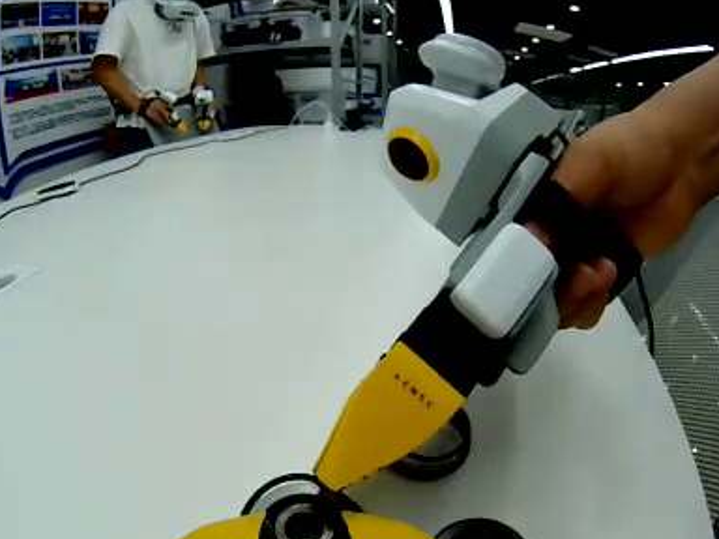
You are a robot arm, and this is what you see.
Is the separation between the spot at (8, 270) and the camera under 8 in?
No.
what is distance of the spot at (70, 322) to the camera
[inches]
9.2 in.
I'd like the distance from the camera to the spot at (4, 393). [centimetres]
16.0 cm.
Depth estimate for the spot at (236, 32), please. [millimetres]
2162 mm.
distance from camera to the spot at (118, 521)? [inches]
4.4 in.
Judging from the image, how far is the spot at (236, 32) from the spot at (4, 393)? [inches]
103.8 in.
